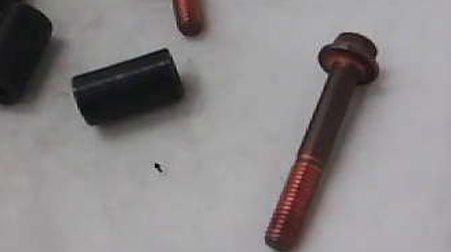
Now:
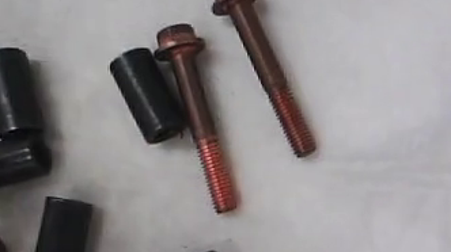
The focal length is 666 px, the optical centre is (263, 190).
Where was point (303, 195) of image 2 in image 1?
[273, 20]
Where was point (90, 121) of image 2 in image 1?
out of view
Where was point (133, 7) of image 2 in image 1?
out of view
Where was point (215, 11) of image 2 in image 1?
out of view
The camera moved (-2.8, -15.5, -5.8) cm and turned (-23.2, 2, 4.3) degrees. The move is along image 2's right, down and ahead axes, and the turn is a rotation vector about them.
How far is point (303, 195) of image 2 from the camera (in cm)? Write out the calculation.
Same point in image 1: (273, 20)
Lens distortion: small
Corrected for the turn = (273, 20) rotated by (23.2, -2, -4.3) degrees = (222, -321)
Shift in y = -321 - 195 = -516 px
Pixels from centre = -321 - 190 = -511 px
Depth = (focal length * move down - pixels from centre * move ahead) / shift = (666 * (-15.5) - (-511) * (-5.8)) / (-516) = (-10323 - 2963.8) / (-516) = -13286.8 / (-516) = 25.7 cm
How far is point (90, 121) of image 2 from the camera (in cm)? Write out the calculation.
Same point in image 1: out of view, so can't triangulate
Estimated depth: about 27.2 cm
